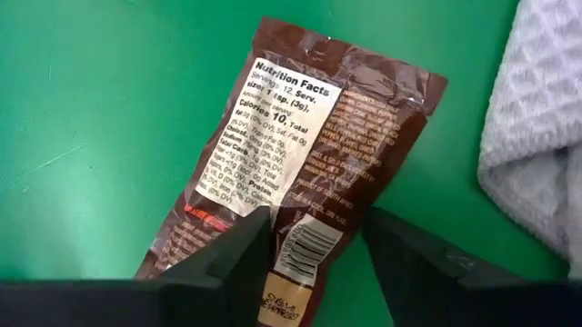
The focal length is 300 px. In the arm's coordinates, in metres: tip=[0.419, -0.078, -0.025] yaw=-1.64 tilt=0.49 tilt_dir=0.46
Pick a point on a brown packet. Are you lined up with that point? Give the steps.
Brown packet: pixel (309, 155)
Where the gripper would land: (320, 217)
Error right in the image ≈ 0.000 m
Error up in the image ≈ 0.021 m
Image right, in the arm's axes = (cos(yaw), sin(yaw)) = (cos(-1.64), sin(-1.64)) = (-0.069, -0.998)
Image up, in the arm's axes = (-sin(yaw), cos(yaw)) = (0.998, -0.069)
Move = error right × image right + error up × image up = 0.000 × (-0.069, -0.998) + 0.021 × (0.998, -0.069) = (0.021, -0.001) m
New position = tip + move = (0.419, -0.078) + (0.021, -0.001) = (0.440, -0.079) m
Length of the move = √(0.021² + (-0.001)²) = 0.021 m
Lined up (within 0.02 m)? 0.021 ≥ 0.02, so no
